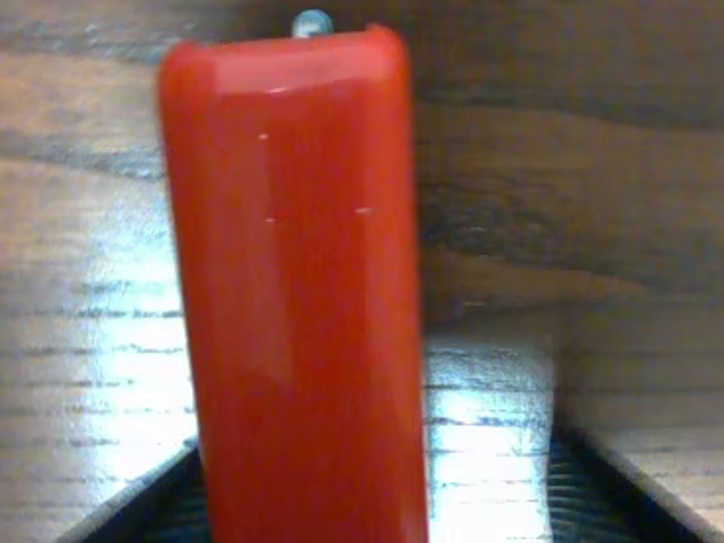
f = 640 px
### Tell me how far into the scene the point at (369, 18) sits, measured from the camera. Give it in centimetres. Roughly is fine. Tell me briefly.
8 cm.

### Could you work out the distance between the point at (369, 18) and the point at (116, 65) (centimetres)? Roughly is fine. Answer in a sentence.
I'd say 3 cm.

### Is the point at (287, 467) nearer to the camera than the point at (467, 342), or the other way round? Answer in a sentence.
The closer one is the point at (287, 467).

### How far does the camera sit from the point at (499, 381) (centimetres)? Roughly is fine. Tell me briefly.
Somewhere near 9 cm.

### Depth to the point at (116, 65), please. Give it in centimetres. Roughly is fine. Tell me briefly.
About 8 cm from the camera.

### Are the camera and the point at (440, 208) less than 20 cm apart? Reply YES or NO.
YES

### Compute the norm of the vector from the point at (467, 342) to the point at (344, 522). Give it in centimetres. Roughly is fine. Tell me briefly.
Looks like 3 cm.

